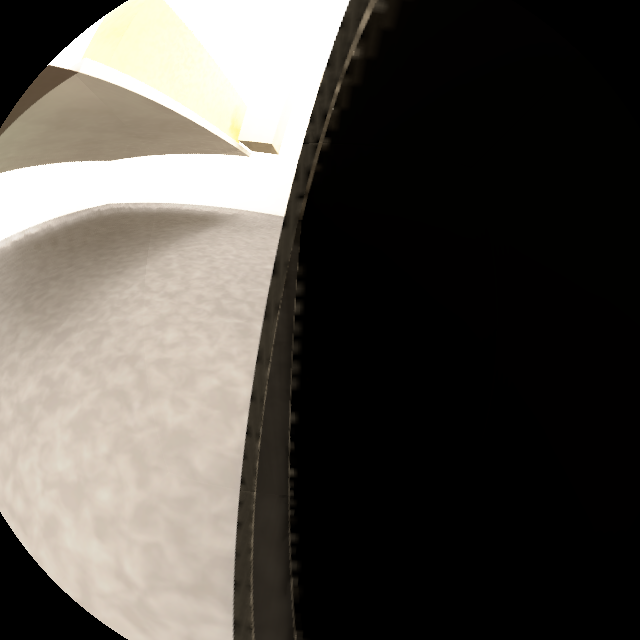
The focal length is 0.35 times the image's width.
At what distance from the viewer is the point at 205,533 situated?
0.162 metres

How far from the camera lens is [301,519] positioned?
0.544 feet

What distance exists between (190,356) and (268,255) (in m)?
0.832

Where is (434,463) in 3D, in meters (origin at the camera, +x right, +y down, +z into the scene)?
(0.033, 0.042, 0.050)

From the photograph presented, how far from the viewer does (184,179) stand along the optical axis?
8.138 ft

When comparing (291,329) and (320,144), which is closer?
(291,329)

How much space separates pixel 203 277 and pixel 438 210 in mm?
829

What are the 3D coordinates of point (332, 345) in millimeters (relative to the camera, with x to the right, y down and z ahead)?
(11, 21, 188)

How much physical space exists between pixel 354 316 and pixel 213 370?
0.368 meters

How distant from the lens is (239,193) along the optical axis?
2730 mm

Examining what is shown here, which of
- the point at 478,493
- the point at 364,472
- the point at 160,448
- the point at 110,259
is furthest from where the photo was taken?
the point at 110,259

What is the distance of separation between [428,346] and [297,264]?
1098 mm

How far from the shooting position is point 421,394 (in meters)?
0.066

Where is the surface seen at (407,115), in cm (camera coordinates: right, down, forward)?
(5.7, -13.3, 9.5)

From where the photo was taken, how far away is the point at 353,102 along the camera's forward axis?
0.343 meters

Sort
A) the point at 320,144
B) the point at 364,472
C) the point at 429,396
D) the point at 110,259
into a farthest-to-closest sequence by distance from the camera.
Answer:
the point at 320,144 > the point at 110,259 > the point at 364,472 > the point at 429,396

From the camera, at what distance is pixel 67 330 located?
1.027ft

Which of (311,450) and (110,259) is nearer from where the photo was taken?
(311,450)

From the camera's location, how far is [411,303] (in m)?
0.083

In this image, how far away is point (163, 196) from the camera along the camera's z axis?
2.551m

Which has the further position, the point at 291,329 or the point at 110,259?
the point at 110,259

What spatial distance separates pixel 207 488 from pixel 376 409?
29.0cm

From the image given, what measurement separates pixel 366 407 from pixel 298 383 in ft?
0.835
